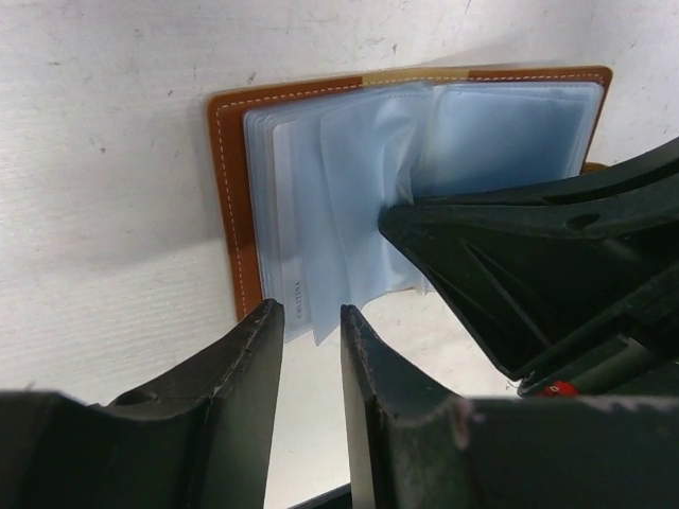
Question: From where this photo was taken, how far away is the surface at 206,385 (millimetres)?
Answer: 79 mm

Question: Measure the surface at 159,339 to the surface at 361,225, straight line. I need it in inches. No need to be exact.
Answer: 4 in

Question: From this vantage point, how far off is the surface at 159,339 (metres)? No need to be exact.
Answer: 0.18 m

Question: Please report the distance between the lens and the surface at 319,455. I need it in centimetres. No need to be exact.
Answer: 28 cm

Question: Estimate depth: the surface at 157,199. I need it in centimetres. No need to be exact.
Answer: 16 cm

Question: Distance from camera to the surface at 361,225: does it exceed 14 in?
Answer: no

